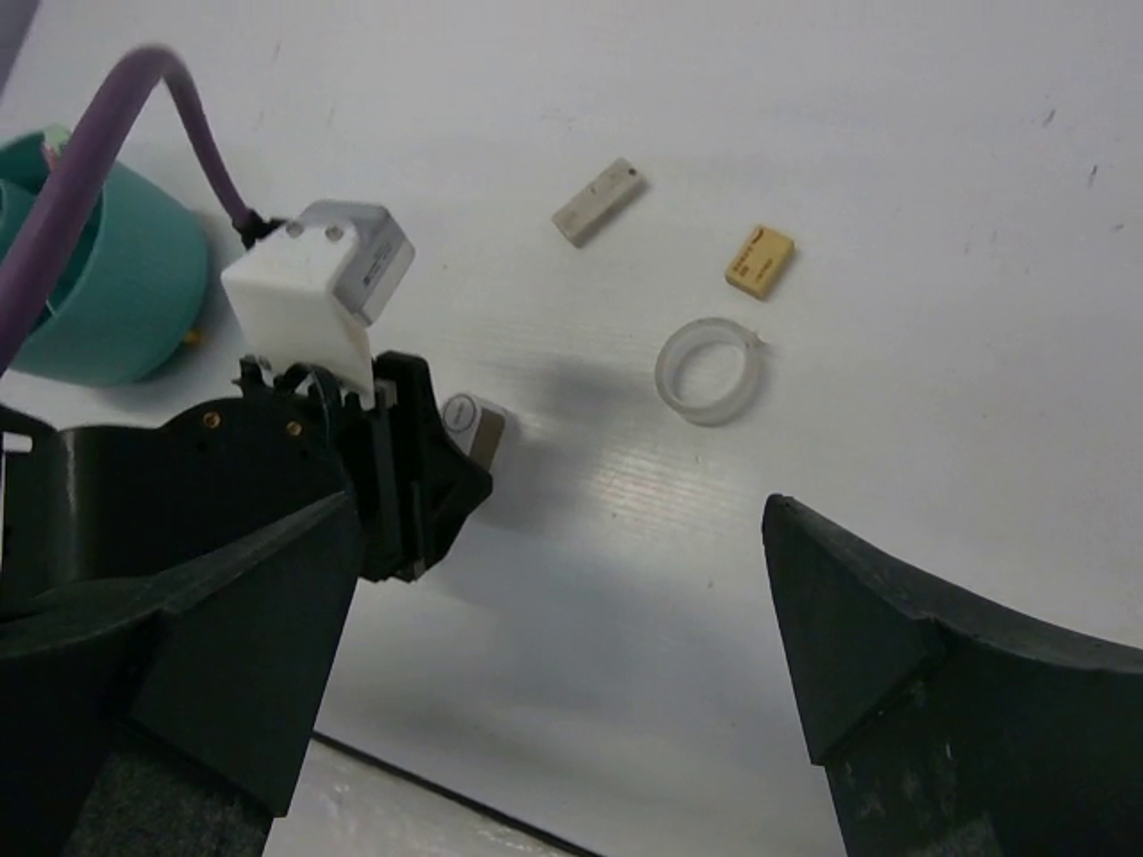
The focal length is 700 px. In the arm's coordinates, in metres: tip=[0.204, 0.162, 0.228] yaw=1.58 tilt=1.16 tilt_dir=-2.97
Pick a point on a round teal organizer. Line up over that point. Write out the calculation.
Round teal organizer: pixel (120, 311)
Where the gripper would land: (726, 567)
Gap right in the picture ≈ -0.338 m
Gap up in the picture ≈ 0.148 m
Picture right, in the arm's axes = (cos(yaw), sin(yaw)) = (cos(1.58), sin(1.58)) = (-0.009, 1.000)
Picture up, in the arm's axes = (-sin(yaw), cos(yaw)) = (-1.000, -0.009)
Move = gap right × picture right + gap up × picture up = -0.338 × (-0.009, 1.000) + 0.148 × (-1.000, -0.009) = (-0.145, -0.339) m
Goal = tip + move = (0.204, 0.162) + (-0.145, -0.339) = (0.059, -0.177) m
Distance to move = √((-0.145)² + (-0.339)²) = 0.369 m
Lined up before moving (within 0.02 m)? 0.369 ≥ 0.02, so no
